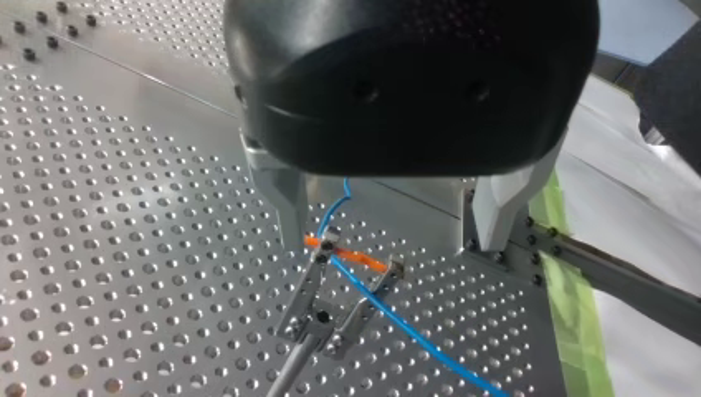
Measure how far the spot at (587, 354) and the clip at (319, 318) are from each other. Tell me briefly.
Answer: ~12.9 inches
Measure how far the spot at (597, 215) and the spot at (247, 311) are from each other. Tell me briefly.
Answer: ~19.0 inches
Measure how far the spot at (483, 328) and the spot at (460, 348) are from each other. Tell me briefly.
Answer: ~1.5 inches
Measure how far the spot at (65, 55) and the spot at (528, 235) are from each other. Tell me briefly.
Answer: ~18.9 inches
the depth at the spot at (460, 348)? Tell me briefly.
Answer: Roughly 15.3 inches.
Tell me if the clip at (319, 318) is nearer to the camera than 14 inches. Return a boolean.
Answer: true
